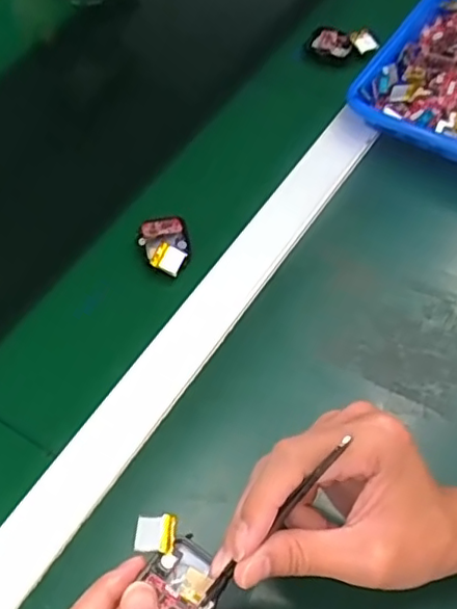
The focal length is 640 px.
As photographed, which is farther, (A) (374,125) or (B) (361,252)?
(A) (374,125)

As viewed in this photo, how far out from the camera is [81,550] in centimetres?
35.5

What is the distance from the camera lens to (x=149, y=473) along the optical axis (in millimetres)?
385

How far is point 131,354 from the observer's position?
454mm

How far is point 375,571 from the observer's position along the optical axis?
275 mm

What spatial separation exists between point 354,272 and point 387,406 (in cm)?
11.4

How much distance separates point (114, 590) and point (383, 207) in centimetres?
38.3

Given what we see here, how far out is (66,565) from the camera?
350 millimetres

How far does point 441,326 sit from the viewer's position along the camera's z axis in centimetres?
47.4

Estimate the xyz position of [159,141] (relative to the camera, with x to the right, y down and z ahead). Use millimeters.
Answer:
(-168, -357, 1572)

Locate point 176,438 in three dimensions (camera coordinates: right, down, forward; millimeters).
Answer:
(-34, 89, 403)

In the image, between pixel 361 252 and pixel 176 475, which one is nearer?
pixel 176 475

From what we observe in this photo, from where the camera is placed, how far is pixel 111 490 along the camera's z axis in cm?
37.9

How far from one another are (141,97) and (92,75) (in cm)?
15.1

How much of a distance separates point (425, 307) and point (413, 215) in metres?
0.10

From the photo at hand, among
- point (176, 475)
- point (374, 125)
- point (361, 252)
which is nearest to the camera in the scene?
point (176, 475)

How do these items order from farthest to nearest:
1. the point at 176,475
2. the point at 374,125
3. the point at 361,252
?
the point at 374,125 > the point at 361,252 > the point at 176,475

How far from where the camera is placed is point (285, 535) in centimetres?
28.4

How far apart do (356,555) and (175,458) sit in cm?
14.8

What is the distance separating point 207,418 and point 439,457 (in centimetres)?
15.8

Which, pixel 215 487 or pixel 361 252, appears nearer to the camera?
pixel 215 487

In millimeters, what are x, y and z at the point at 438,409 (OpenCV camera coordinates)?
(137, 74, 429)

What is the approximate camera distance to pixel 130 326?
474mm
